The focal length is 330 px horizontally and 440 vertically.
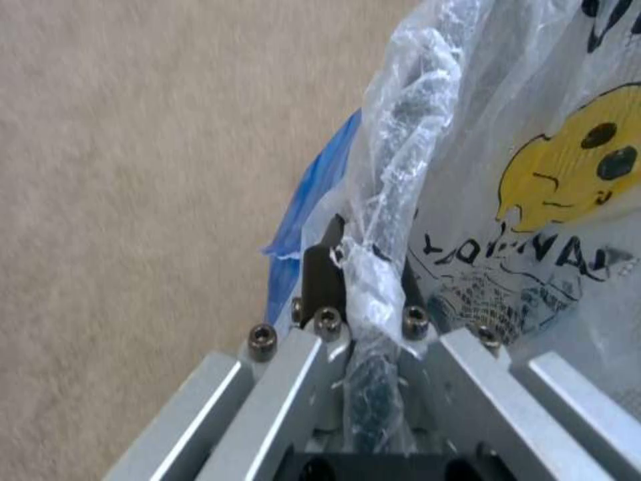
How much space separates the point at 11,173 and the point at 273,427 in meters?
0.450

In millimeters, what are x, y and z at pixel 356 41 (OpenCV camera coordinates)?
(53, -229, 489)

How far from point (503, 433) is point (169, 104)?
1.457ft

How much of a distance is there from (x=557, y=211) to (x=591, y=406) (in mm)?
161

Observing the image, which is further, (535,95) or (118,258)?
(118,258)

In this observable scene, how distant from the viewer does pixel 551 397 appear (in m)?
0.073

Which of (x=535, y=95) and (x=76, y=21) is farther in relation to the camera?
(x=76, y=21)

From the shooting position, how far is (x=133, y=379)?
324 mm

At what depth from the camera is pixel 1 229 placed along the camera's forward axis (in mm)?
339

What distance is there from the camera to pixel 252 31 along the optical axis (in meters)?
0.462

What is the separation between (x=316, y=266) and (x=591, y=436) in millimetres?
81

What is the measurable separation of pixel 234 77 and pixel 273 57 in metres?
0.060

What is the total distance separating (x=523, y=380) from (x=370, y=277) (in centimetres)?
4.4

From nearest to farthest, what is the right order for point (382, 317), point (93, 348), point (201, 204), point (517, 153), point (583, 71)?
point (382, 317) < point (583, 71) < point (517, 153) < point (93, 348) < point (201, 204)

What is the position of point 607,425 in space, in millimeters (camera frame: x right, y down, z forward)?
(58, 27, 65)

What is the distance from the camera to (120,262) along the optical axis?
35.3cm

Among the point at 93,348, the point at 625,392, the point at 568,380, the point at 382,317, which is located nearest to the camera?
the point at 568,380

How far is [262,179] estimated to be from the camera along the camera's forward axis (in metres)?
0.406

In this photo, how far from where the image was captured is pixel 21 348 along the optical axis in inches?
12.34

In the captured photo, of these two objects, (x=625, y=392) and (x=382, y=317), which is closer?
(x=382, y=317)

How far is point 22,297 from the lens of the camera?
0.325 m

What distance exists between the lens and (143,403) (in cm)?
31.9

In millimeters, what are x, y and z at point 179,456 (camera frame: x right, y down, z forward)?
(-29, 32, 65)
